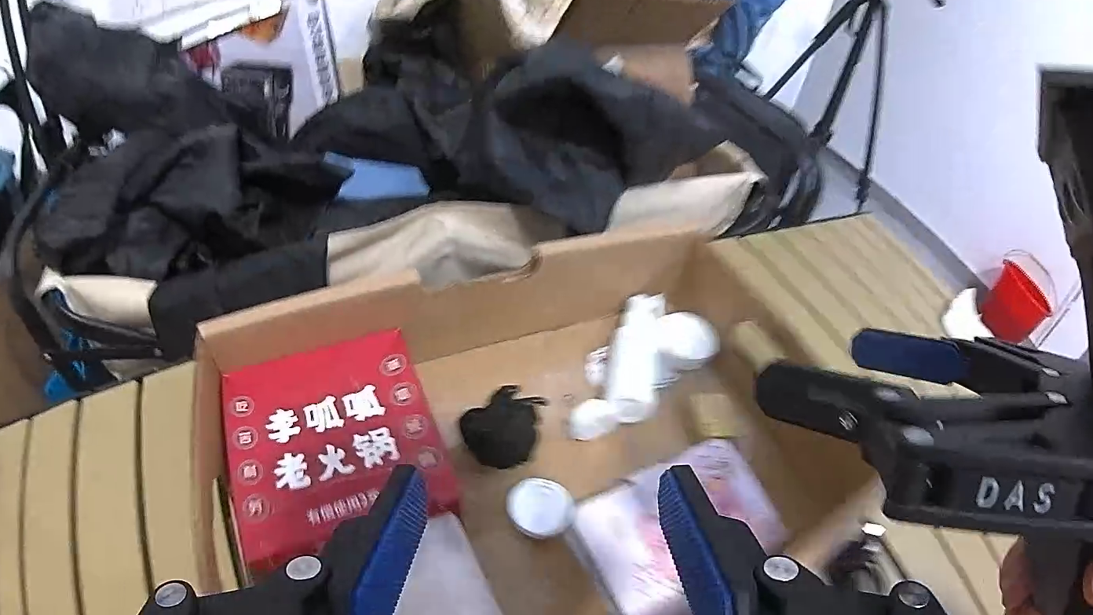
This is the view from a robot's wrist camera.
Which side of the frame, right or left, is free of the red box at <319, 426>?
Right.
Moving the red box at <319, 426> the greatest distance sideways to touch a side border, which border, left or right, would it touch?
Right.
